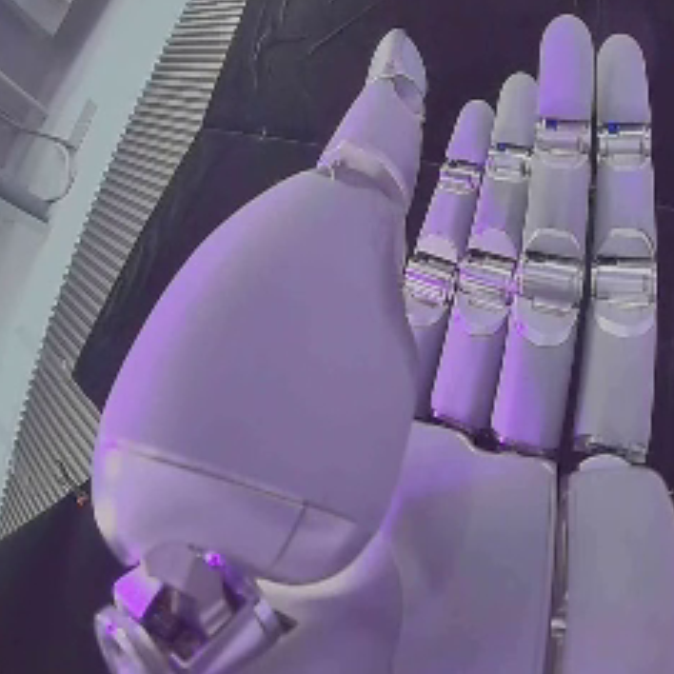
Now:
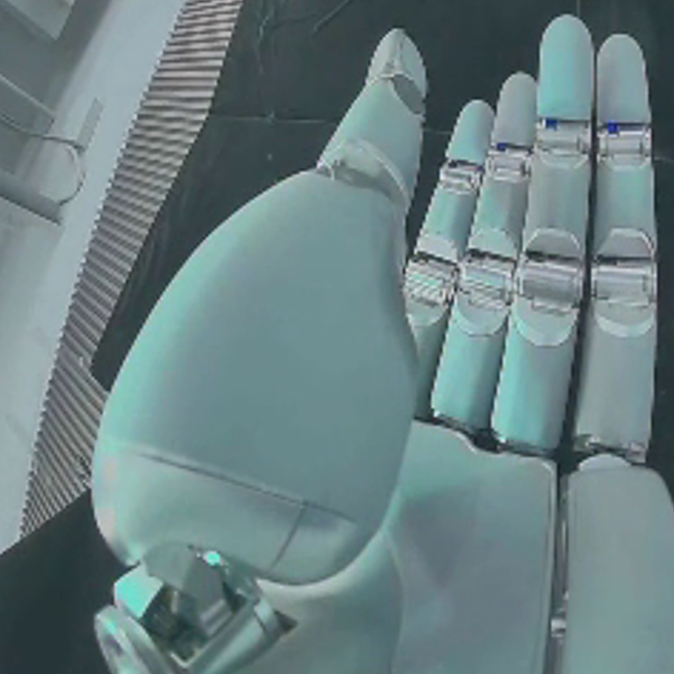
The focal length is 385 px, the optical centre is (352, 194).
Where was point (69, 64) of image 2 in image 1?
[65, 62]
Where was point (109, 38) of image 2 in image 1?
[106, 40]
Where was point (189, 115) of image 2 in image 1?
[182, 125]
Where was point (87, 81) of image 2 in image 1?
[81, 81]
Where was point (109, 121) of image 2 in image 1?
[102, 123]
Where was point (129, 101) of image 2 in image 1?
[123, 105]
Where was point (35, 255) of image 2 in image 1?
[22, 251]
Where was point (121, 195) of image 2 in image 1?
[110, 200]
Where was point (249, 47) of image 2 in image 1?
[245, 62]
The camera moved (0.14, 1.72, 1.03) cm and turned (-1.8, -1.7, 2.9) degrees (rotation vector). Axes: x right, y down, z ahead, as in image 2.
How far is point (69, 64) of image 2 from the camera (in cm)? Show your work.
In image 1: (65, 62)
Lens distortion: too large to triangulate
Depth by eye ~ 185.5 cm
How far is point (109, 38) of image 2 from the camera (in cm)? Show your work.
In image 1: (106, 40)
Lens distortion: too large to triangulate
Depth by eye ~ 176.1 cm
